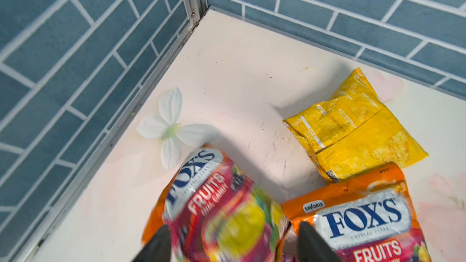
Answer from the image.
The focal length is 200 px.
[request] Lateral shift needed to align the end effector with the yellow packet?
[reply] Something like 14.1 cm right.
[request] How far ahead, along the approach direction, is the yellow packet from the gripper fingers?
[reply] 13.7 cm from the fingertips.
